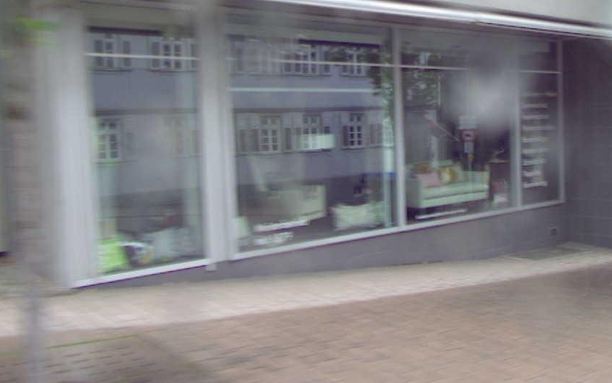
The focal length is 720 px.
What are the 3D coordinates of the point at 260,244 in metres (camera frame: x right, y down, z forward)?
(-0.52, 0.60, 8.58)

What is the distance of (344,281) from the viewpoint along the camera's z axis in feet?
26.6

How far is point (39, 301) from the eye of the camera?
6.47 metres

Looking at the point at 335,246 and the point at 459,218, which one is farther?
the point at 459,218

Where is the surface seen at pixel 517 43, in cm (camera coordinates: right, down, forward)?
(340, -227, 1132)

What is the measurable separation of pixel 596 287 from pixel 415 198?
2.87 meters

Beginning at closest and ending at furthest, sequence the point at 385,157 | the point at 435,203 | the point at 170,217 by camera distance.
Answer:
the point at 170,217
the point at 385,157
the point at 435,203

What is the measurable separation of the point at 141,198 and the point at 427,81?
483cm

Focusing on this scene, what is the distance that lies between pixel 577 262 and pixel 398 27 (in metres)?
4.20

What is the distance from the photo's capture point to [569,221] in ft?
41.0

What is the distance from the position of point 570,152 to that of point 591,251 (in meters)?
1.91

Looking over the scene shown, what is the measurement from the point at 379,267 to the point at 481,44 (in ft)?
14.7

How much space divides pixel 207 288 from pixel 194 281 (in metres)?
0.39

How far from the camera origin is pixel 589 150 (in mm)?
12178

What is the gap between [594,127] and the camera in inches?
476

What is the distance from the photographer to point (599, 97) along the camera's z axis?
12.0 metres

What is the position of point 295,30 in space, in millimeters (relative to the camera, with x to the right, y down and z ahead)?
(-122, -1876, 8751)

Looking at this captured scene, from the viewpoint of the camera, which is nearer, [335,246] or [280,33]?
[280,33]

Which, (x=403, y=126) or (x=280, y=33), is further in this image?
(x=403, y=126)

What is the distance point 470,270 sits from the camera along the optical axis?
936cm

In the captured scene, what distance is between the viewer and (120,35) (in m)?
7.87

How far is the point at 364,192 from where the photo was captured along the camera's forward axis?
36.8 feet

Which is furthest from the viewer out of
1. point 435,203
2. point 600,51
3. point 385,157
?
point 600,51
